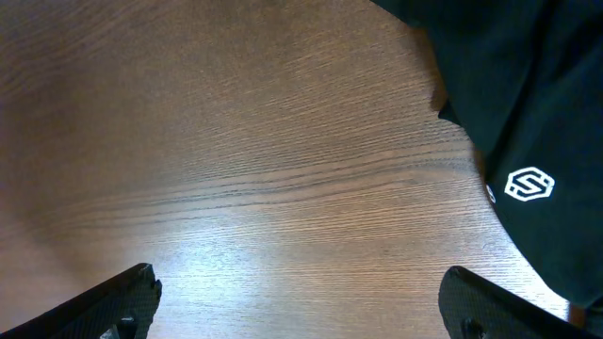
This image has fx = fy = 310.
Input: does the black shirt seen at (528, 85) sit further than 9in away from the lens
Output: no
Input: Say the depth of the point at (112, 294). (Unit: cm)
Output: About 7.3cm from the camera.
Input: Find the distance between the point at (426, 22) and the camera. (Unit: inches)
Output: It's 5.9in away.
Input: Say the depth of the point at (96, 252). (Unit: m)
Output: Around 0.375m.
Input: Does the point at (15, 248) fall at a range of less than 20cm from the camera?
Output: no
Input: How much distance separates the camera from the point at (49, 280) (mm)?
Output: Close to 438mm.
